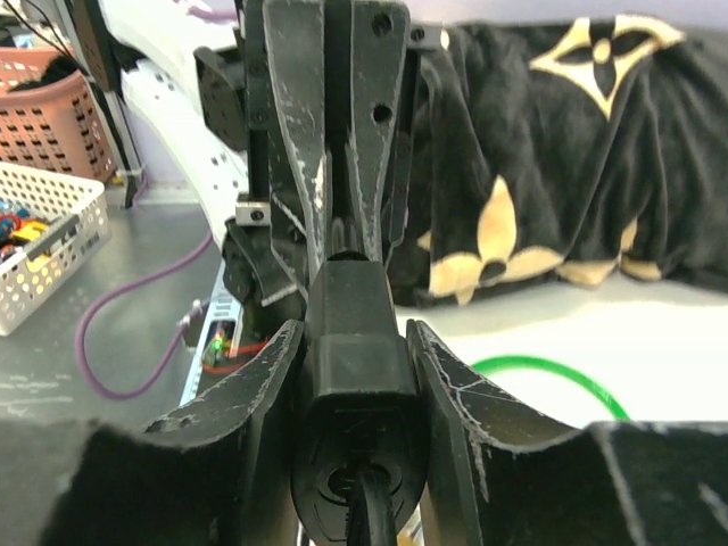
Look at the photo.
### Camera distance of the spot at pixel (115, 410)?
About 18.7 inches.

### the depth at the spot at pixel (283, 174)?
Roughly 7.8 inches.

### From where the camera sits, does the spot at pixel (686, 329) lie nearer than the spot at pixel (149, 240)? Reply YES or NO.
YES.

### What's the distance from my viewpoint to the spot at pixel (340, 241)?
It's 6.3 inches away.

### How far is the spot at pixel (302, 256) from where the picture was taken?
It's about 8.1 inches away.

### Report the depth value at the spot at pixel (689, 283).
23.7 inches, roughly.

